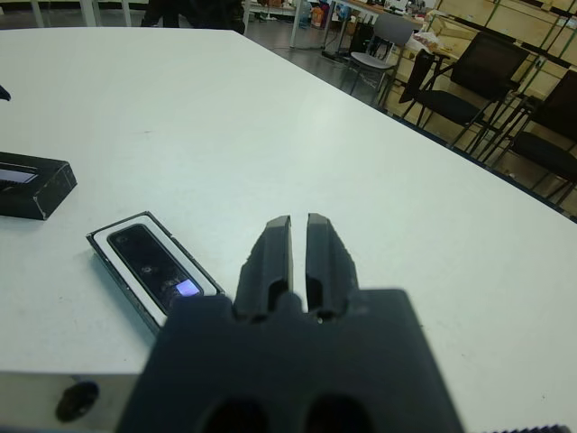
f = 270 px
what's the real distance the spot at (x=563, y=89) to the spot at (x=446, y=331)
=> Approx. 2114 millimeters
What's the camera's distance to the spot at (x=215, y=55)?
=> Approx. 596 millimeters
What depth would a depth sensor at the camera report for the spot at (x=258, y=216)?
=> Approx. 284 millimeters
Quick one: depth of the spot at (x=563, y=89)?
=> Approx. 1500 millimeters
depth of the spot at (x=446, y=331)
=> Approx. 237 millimeters
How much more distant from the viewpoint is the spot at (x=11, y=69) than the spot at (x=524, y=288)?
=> Approx. 89 millimeters
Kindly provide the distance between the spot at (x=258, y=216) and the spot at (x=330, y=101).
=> Approx. 379 millimeters
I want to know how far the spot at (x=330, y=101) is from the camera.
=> Approx. 547 millimeters
